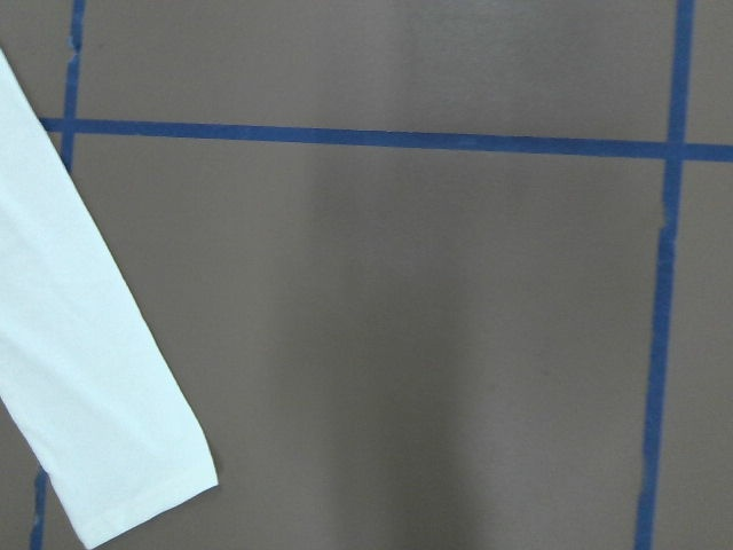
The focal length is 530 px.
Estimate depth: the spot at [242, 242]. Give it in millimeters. 357 mm
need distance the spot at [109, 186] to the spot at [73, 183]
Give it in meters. 0.028 m
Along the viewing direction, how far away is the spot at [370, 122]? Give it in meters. 0.342 m
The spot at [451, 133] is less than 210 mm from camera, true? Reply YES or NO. NO
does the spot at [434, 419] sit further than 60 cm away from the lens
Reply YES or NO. NO
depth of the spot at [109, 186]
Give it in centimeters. 37.2 cm
